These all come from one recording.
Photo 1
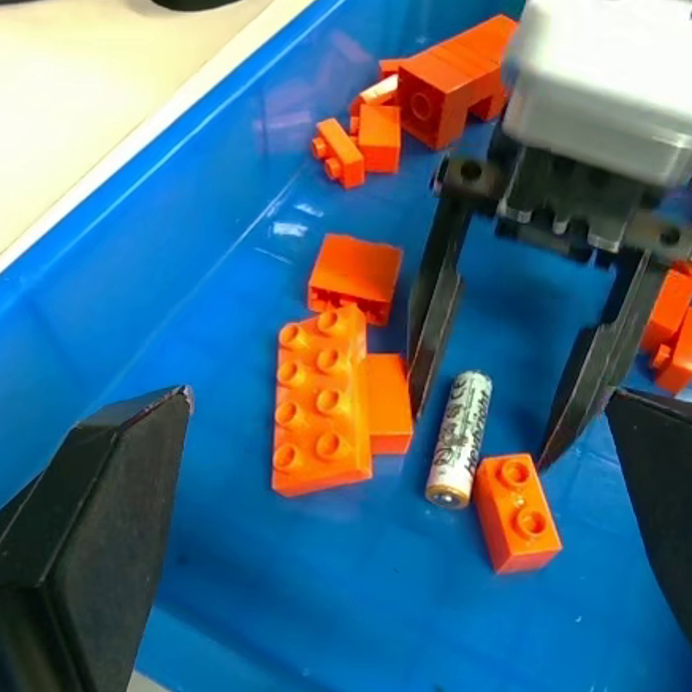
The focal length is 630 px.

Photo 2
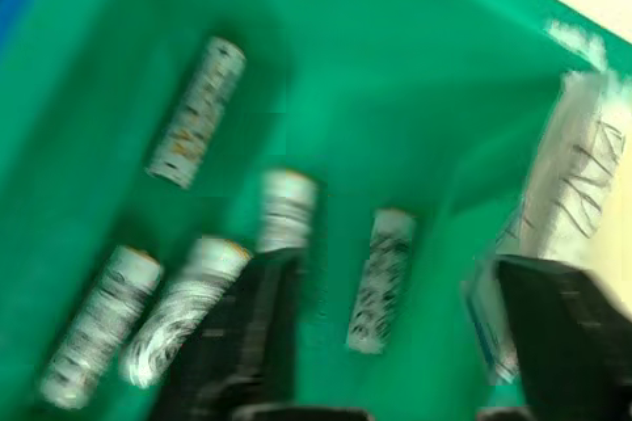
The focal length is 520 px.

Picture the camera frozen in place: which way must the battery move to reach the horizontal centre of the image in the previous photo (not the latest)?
Left
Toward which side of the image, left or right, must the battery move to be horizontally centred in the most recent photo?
Right
